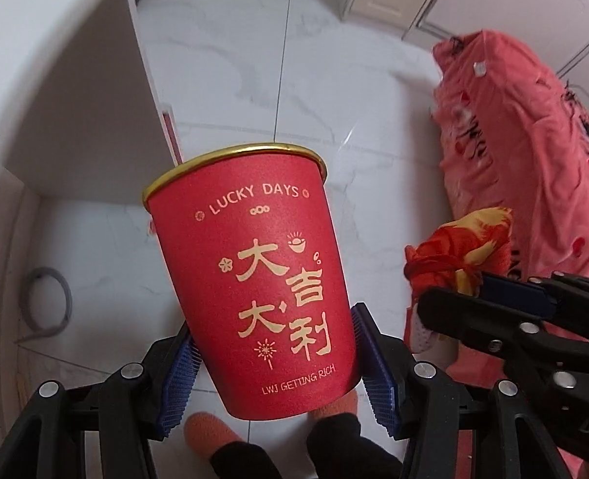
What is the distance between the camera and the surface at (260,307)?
Roughly 7.8 cm.
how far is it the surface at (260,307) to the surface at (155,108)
approx 42.1 cm
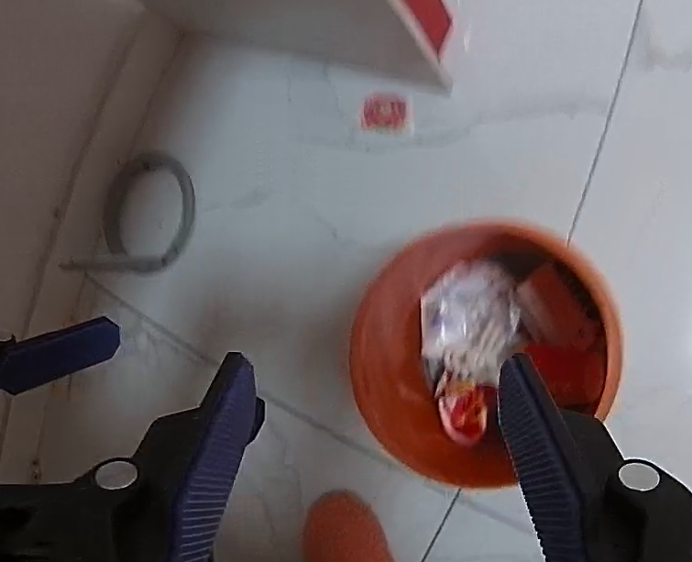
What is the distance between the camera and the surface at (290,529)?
Roughly 77.6 cm.
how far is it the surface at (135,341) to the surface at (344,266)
approx 40.5 cm
